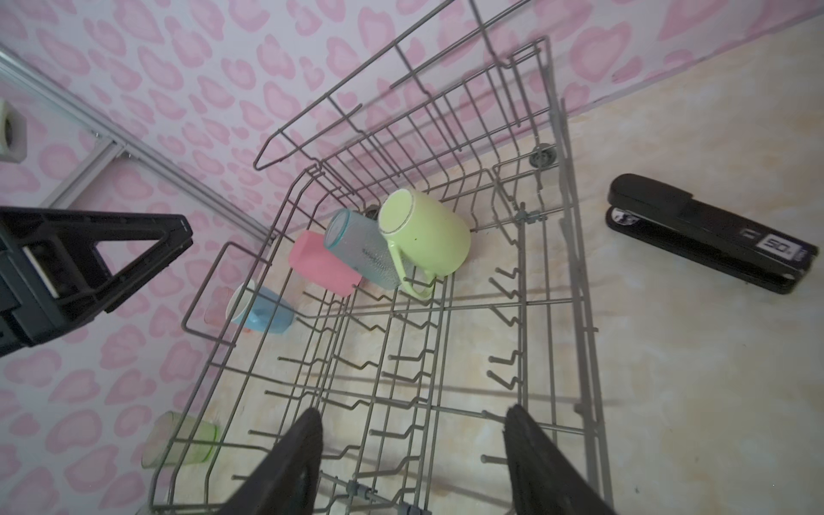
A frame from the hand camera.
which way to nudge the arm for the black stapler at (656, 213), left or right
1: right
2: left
1

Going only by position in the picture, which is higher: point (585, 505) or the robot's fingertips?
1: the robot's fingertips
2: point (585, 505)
1

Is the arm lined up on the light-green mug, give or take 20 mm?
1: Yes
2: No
2

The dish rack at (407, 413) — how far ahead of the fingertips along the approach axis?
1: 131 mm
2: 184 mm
2

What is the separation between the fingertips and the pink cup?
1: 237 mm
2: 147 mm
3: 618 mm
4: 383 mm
4

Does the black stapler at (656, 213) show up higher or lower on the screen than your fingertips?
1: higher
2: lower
1

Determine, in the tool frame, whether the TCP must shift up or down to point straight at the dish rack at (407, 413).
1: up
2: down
2

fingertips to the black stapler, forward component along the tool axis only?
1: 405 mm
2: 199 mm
2

